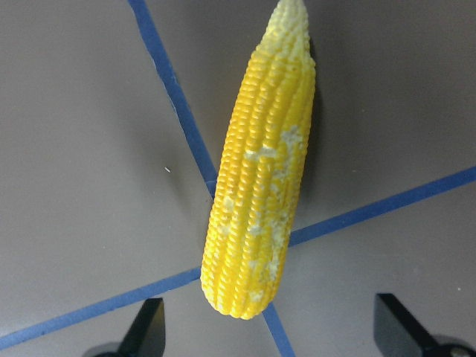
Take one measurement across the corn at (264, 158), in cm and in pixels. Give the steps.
Physical size ≈ 4.7 cm
Opposite edges: (223, 150), (303, 166)
Size in the image = √((303 - 223)² + (166 - 150)²) = 82 px
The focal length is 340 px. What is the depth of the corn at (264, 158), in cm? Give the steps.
Depth = focal length × physical size / size in the image = 340 × 4.7 / 82 = 19.5 cm
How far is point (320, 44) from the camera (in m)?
0.213
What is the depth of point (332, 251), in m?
0.246
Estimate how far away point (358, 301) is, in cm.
25.5
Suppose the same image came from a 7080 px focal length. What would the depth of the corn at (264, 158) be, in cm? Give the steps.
Depth = focal length × physical size / size in the image = 7080 × 4.7 / 82 = 405.8 cm
